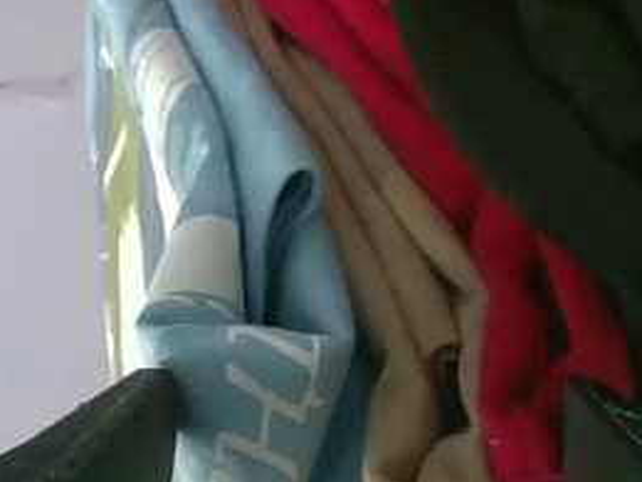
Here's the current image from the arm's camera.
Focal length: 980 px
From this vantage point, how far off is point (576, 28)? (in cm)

14.5

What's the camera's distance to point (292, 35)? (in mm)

212

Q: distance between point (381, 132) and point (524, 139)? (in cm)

5.3

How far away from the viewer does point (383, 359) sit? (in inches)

6.5

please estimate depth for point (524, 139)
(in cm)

14.2

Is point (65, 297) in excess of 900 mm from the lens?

Nope

